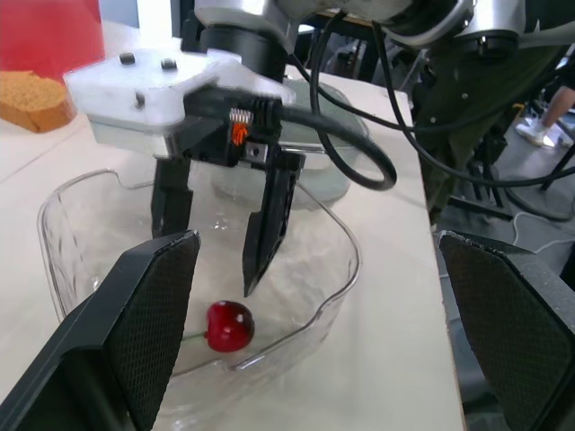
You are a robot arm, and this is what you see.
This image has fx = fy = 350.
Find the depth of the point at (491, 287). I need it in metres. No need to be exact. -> From the viewpoint of this photo, the point at (491, 287) is 0.08m away.
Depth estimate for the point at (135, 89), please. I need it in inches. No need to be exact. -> The point at (135, 89) lies at roughly 5in from the camera.
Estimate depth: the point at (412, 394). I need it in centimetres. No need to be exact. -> In camera coordinates, the point at (412, 394) has a depth of 23cm.
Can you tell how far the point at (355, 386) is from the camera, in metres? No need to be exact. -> The distance between the lens and the point at (355, 386) is 0.23m.
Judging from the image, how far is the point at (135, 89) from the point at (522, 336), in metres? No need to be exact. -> The point at (135, 89) and the point at (522, 336) sit about 0.12m from each other.
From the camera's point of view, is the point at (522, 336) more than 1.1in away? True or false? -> True
